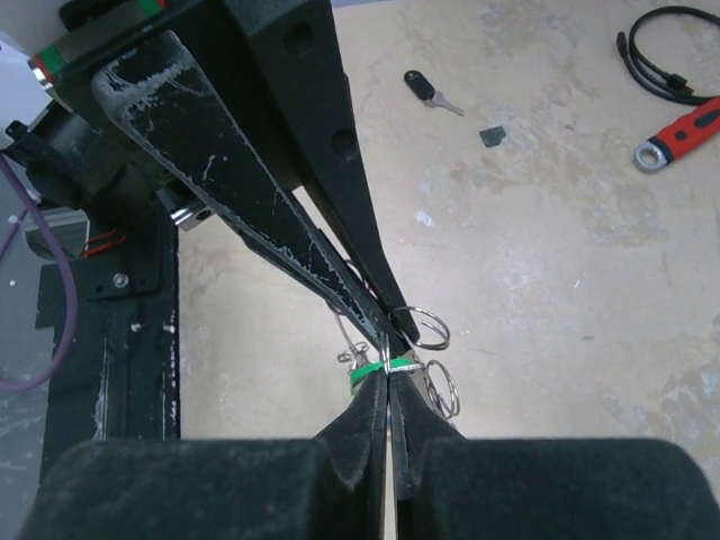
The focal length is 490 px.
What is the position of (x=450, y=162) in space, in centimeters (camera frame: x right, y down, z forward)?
(9.7, -11.5, 51.8)

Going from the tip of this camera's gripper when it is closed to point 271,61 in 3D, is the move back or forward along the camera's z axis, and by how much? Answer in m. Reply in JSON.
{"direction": "back", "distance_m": 0.034}

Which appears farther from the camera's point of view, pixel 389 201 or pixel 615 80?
pixel 615 80

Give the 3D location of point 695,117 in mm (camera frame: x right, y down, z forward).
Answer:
(361, -164, 497)

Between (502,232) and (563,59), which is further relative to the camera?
(563,59)

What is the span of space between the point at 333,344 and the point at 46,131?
0.279 metres

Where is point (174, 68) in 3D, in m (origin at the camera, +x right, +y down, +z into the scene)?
(-0.039, -0.042, 0.106)

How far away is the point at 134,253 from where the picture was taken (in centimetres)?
49.1

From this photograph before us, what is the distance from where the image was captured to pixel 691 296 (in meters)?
0.436

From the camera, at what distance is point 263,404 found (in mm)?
433

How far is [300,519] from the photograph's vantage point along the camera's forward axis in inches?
1.26

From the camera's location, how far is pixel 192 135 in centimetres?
11.7

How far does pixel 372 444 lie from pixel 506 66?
58.0 centimetres

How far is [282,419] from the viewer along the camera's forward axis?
426 millimetres

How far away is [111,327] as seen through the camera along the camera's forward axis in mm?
469

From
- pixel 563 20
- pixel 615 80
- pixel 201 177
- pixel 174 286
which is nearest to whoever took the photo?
pixel 201 177

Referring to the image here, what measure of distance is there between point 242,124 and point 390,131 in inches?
16.82

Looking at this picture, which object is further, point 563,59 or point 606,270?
point 563,59

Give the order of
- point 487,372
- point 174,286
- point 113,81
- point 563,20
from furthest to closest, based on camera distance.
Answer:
point 563,20 > point 174,286 > point 487,372 > point 113,81

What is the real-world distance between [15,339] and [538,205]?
517mm

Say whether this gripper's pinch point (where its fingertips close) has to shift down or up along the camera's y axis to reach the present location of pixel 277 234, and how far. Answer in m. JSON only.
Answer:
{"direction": "up", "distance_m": 0.038}

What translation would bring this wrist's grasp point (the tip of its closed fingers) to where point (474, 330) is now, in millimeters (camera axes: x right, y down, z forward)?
(96, 27, 294)

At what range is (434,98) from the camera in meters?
0.555

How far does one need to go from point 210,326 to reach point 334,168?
362 mm

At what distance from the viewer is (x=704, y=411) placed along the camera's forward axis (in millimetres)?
394

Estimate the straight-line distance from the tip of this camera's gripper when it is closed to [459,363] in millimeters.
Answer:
300

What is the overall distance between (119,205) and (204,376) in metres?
0.181
